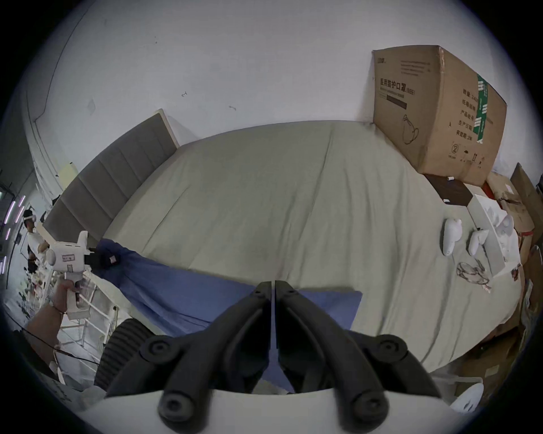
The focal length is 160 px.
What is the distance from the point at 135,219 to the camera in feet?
1.812

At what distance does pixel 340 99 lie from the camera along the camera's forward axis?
75.9cm

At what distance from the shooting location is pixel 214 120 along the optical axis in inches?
38.82

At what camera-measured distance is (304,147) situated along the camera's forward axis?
631 mm

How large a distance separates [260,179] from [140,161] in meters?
0.924

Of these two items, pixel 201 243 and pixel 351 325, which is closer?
pixel 351 325

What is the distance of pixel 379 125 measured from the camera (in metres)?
0.716

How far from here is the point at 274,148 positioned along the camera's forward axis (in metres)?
0.675

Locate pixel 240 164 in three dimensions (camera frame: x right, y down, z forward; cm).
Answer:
(-12.6, -21.4, 62.7)

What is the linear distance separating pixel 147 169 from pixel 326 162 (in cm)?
111.7

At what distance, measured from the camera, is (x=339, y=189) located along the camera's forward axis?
0.430 m

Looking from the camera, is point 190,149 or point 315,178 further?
point 190,149

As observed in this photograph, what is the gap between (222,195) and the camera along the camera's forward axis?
51.0 centimetres

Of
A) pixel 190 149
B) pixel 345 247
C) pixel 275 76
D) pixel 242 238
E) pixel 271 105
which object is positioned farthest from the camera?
pixel 190 149

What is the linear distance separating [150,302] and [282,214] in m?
0.403

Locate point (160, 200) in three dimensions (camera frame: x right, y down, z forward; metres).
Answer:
(-0.486, -0.074, 0.594)

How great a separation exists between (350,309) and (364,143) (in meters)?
0.686

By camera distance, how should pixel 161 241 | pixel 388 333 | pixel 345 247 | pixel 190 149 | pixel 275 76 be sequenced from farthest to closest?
pixel 190 149, pixel 275 76, pixel 161 241, pixel 345 247, pixel 388 333

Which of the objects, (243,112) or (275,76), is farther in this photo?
(243,112)

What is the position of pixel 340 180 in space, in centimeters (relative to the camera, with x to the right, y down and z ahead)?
(20.9, -11.3, 45.4)

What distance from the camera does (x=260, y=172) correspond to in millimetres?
557

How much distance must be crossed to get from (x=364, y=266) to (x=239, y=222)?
31.3 cm

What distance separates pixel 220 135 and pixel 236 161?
1.781 ft
